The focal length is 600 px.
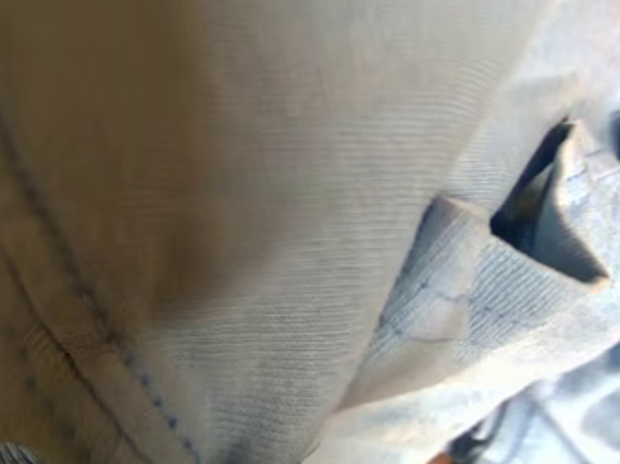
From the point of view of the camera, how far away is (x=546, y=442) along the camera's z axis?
300 millimetres

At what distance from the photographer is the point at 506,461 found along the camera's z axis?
30.1cm

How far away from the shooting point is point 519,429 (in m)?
0.299

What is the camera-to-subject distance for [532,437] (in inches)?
11.79

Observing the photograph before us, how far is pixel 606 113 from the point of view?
26.2 centimetres
